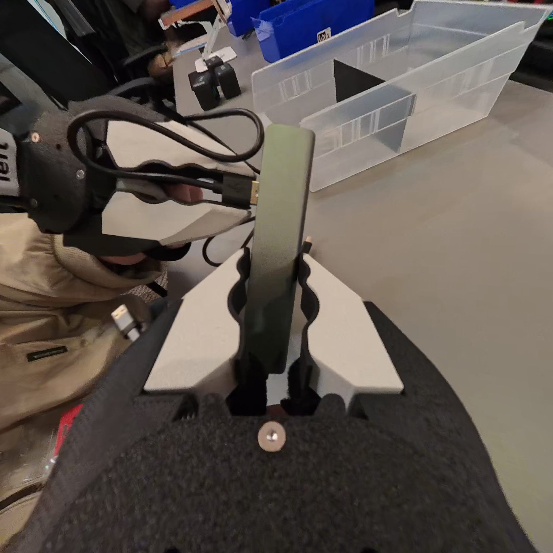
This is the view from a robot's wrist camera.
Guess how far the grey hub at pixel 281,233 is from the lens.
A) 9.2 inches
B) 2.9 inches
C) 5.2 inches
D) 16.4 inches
C)

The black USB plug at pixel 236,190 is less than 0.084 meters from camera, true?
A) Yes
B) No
B)

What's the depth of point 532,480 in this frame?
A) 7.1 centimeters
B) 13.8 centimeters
B)

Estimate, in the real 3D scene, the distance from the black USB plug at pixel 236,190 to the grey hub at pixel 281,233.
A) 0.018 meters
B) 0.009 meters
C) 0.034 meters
C)

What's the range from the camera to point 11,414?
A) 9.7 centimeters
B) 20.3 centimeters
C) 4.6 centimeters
B)

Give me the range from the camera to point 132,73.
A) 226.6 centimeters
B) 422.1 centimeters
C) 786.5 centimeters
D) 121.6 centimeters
D)

